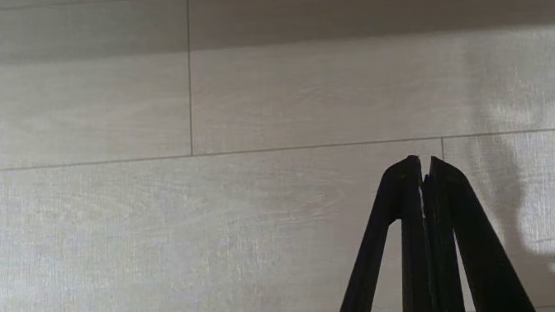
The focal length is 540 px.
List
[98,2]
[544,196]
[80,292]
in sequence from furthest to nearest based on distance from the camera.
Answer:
[98,2] > [80,292] > [544,196]

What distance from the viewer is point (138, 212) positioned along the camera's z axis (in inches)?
25.71

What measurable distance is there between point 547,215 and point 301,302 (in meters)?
0.292

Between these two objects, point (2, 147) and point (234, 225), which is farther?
point (2, 147)

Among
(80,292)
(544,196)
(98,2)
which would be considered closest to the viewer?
(544,196)

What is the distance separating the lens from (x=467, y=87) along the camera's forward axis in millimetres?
593

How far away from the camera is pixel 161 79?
67.3 centimetres

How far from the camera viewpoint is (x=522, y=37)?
0.588 m

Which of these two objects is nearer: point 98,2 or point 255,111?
point 255,111

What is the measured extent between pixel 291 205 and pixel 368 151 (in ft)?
0.352

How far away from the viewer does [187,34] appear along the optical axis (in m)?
0.675

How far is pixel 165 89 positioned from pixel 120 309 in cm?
25.8

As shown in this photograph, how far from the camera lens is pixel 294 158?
0.624 m

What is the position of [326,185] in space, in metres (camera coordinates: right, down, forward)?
(0.058, 0.033, 0.611)

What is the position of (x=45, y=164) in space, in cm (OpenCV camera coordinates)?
(-26.5, 1.2, 68.6)

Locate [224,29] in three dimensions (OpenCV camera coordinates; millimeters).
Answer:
(-58, -149, 666)

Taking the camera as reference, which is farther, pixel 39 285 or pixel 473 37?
pixel 39 285

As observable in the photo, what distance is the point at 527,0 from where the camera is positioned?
59.3 cm

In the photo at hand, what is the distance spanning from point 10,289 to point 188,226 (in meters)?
0.220

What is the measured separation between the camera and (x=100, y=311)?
25.34 inches

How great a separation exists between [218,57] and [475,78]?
30.0cm

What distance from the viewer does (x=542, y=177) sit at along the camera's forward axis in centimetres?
55.9

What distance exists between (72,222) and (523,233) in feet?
1.694
